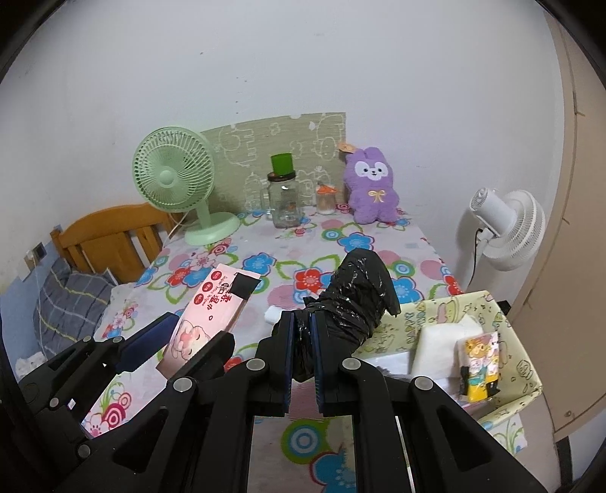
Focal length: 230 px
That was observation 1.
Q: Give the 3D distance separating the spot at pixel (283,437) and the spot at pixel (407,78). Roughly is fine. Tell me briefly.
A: About 84 centimeters.
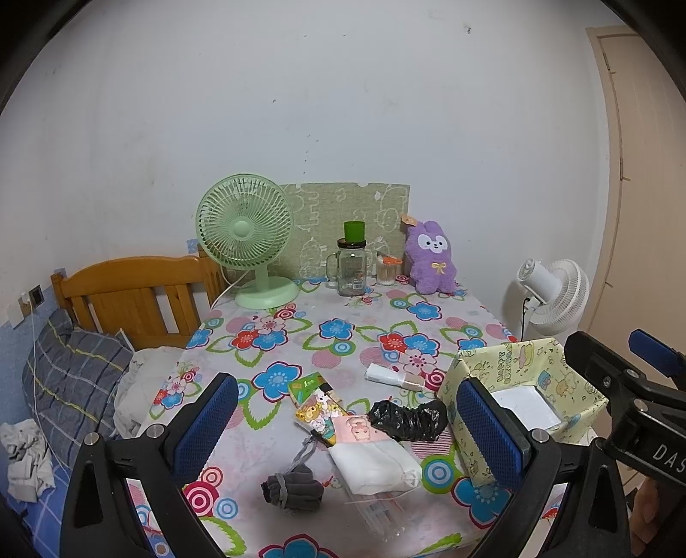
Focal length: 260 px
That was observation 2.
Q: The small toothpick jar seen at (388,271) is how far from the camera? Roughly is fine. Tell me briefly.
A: Somewhere near 75 centimeters.
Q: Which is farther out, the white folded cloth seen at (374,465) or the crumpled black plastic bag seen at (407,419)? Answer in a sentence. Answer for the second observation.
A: The more distant is the crumpled black plastic bag.
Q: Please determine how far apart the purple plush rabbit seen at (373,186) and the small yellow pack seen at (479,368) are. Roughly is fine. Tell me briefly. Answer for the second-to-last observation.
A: Close to 49 centimeters.
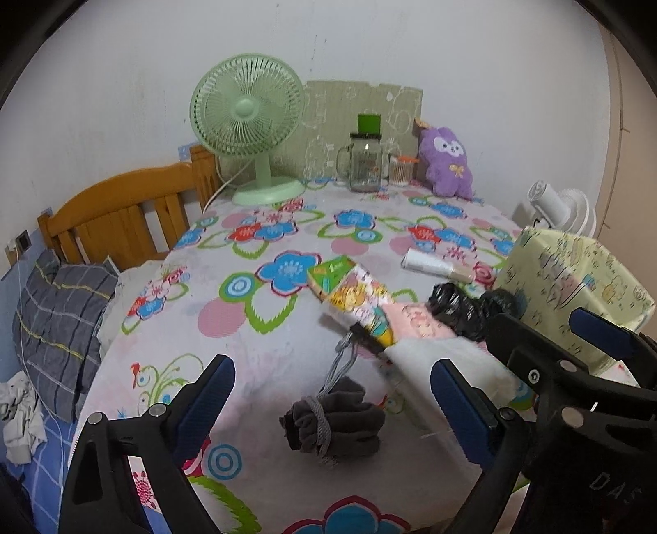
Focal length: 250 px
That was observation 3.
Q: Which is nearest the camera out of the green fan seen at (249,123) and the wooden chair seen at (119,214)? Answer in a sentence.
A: The green fan sits closer.
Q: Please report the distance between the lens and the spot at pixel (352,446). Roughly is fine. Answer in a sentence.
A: I'd say 13 centimeters.
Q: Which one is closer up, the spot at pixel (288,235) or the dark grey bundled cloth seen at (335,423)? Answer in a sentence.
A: That would be the dark grey bundled cloth seen at (335,423).
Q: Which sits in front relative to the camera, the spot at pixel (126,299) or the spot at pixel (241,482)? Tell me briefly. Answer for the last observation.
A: Looks like the spot at pixel (241,482).
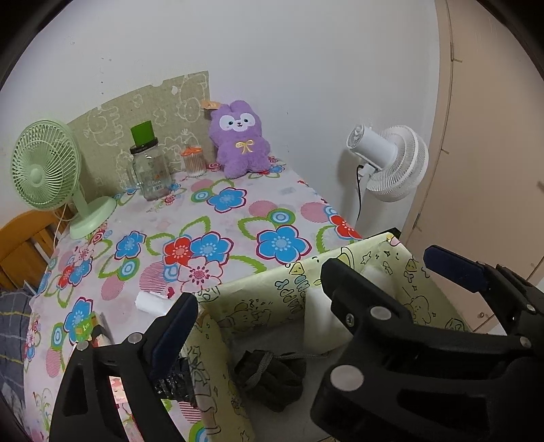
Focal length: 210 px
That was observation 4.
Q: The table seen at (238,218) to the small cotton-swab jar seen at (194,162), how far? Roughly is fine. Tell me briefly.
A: Roughly 25 centimeters.
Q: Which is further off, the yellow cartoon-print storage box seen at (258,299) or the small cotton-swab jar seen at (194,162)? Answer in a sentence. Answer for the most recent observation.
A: The small cotton-swab jar lies farther out.
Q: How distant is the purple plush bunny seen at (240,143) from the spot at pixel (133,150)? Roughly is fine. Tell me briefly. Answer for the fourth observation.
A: ~26 centimeters
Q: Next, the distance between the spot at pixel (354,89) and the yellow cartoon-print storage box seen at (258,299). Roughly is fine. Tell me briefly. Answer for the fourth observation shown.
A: Roughly 78 centimeters in a straight line.
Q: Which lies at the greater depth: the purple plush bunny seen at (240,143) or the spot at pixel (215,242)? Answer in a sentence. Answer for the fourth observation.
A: The purple plush bunny seen at (240,143) is further.
